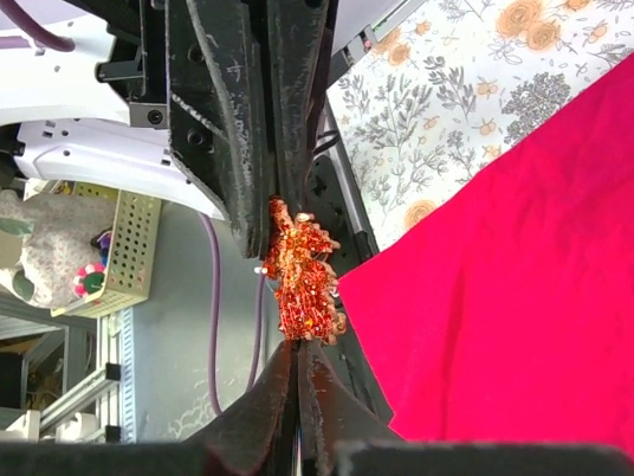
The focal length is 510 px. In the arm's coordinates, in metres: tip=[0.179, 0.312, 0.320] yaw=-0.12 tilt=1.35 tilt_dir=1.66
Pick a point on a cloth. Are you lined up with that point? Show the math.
Cloth: at (575, 313)
Where the gripper would land if lowered vertically: (598, 431)
Offset right in the picture ~ 0.001 m
Offset up in the picture ~ 0.089 m
Picture right, in the arm's axes = (cos(yaw), sin(yaw)) = (cos(-0.12), sin(-0.12)) = (0.993, -0.120)
Picture up, in the arm's axes = (-sin(yaw), cos(yaw)) = (0.120, 0.993)
Move = offset right * picture right + offset up * picture up = 0.001 * (0.993, -0.120) + 0.089 * (0.120, 0.993) = (0.012, 0.088) m
Goal = tip + move = (0.179, 0.312) + (0.012, 0.088) = (0.191, 0.400) m
Length of the move = sqrt(0.012**2 + 0.088**2) = 0.089 m
Lined up (within 0.02 m)? 0.089 >= 0.02, so no
